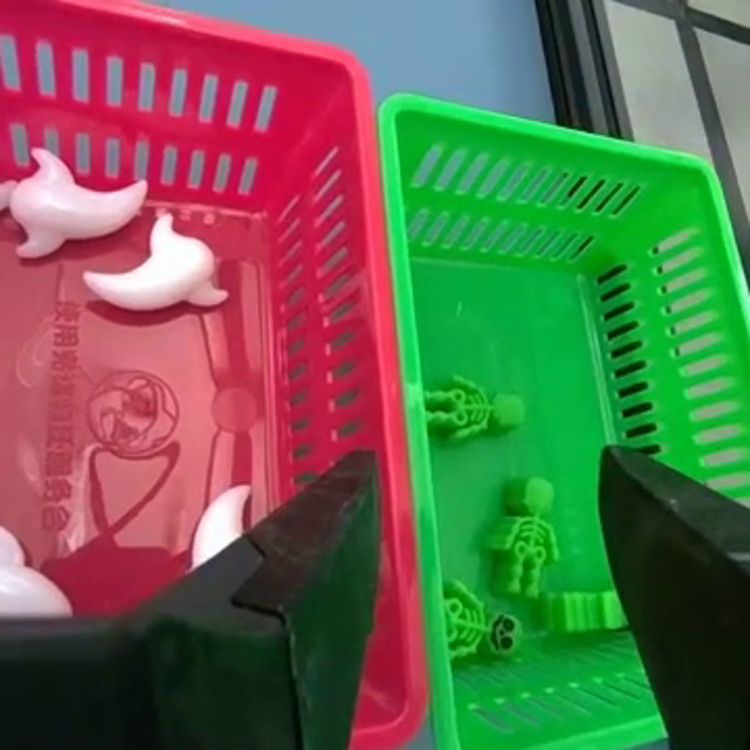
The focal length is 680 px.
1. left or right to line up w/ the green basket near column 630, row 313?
right
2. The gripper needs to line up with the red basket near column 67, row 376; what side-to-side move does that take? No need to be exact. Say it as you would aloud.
four inches to the left
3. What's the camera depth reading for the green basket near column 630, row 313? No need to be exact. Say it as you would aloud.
nine inches
